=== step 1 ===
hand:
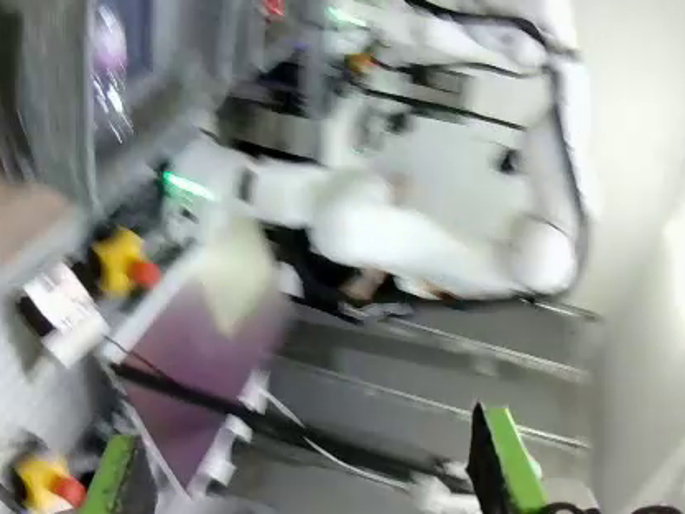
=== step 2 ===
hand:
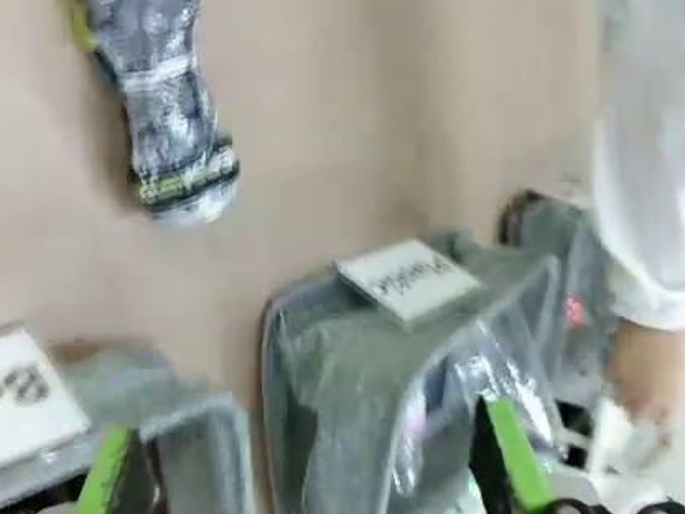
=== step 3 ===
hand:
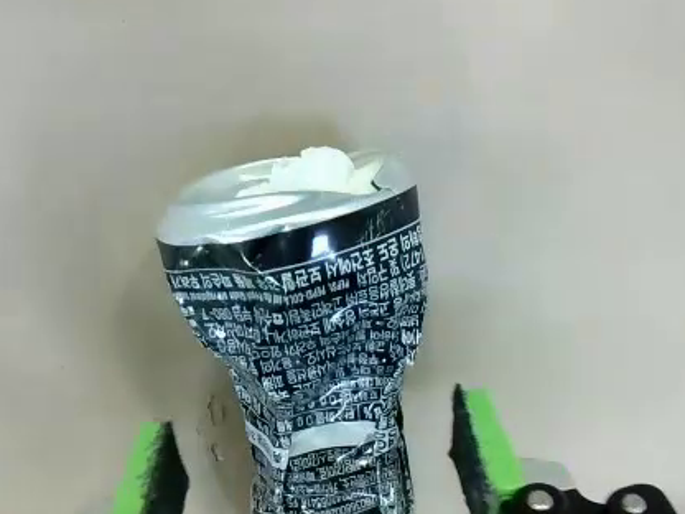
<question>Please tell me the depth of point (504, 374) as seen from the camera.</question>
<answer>0.18 m.</answer>
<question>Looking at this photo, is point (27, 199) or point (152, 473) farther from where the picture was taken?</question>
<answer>Point (27, 199).</answer>
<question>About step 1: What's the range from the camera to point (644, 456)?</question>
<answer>2.66 m.</answer>
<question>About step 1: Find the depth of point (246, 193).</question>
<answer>1.03 m.</answer>
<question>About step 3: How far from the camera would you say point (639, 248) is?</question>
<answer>0.18 m.</answer>
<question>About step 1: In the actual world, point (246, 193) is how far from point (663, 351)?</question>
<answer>2.63 m.</answer>
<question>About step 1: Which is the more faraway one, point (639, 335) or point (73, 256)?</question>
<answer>Point (639, 335).</answer>
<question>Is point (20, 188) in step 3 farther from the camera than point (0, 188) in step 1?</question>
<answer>No.</answer>
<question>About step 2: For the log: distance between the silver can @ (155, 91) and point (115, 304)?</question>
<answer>0.12 m.</answer>
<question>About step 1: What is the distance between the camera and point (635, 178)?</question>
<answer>3.20 m.</answer>
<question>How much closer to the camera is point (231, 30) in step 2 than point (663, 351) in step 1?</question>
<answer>2.46 m.</answer>
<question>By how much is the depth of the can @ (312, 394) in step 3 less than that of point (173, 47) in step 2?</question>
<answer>0.14 m.</answer>
